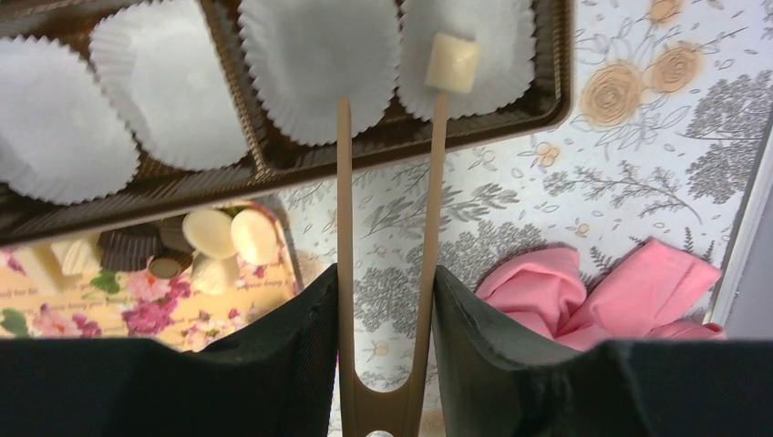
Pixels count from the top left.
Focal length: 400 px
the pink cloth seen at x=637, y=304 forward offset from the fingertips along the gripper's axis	6.5 centimetres
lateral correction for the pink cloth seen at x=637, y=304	right by 19.3 centimetres
